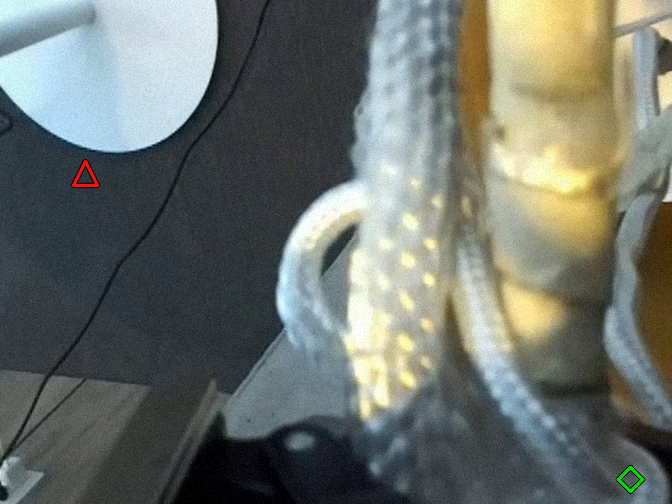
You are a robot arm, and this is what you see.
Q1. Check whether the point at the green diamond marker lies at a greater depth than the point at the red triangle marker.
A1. no

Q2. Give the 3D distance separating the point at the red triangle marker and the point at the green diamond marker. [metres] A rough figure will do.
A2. 1.78 m

